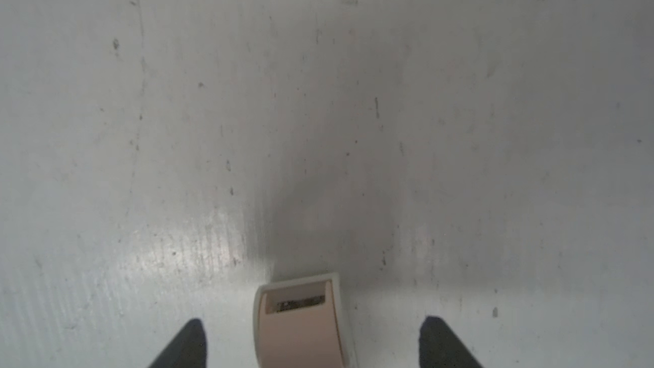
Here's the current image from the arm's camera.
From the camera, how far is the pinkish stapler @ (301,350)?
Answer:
about 9.7 cm
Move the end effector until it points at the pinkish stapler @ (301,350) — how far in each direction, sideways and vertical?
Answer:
left by 0.3 cm, then down by 0.6 cm
